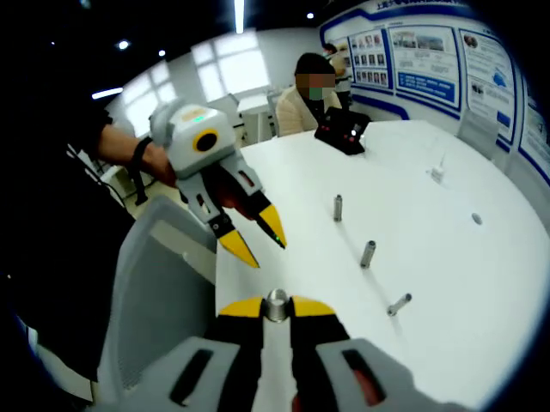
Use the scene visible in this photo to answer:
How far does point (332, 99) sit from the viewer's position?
0.80 metres

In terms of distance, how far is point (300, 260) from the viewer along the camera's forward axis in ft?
0.95

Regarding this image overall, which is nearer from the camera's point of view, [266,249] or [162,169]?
[162,169]

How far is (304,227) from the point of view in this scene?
13.54 inches

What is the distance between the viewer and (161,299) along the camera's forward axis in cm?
23.2

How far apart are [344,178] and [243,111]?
1.81 meters

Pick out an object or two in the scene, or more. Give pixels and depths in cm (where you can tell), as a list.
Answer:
- spring [277,301]
- pins [368,254]: 22.8 cm

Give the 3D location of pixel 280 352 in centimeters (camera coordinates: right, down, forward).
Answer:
(0.4, 18.4, 18.6)

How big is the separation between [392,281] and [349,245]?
99mm

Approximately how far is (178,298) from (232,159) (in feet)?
0.85

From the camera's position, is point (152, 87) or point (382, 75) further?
point (152, 87)

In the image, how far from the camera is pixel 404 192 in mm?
350

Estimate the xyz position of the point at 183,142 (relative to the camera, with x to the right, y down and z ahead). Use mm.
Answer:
(-86, -64, 140)

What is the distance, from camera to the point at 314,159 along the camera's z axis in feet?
1.76

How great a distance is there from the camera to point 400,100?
1818 millimetres

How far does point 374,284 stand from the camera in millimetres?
228

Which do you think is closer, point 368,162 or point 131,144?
point 131,144

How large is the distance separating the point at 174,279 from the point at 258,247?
0.17 metres
